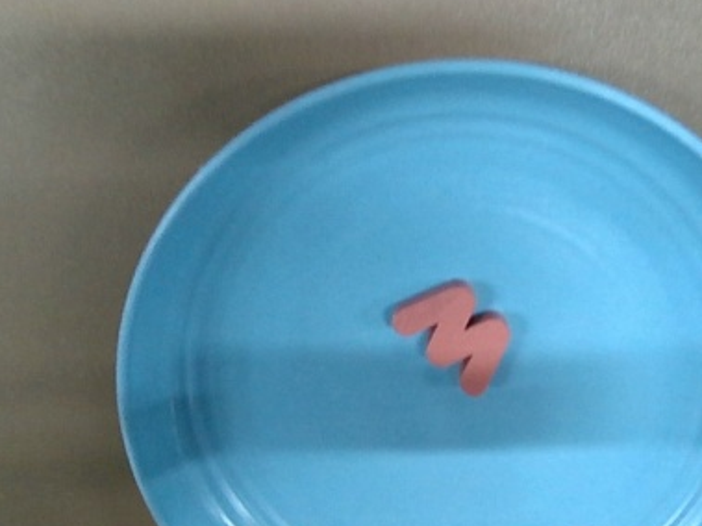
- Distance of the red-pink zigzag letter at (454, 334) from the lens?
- 0.209 meters
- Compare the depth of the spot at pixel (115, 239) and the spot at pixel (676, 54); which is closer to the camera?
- the spot at pixel (676, 54)
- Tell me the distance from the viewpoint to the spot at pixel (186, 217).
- 0.196 meters
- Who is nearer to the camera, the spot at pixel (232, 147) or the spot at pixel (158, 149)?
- the spot at pixel (232, 147)
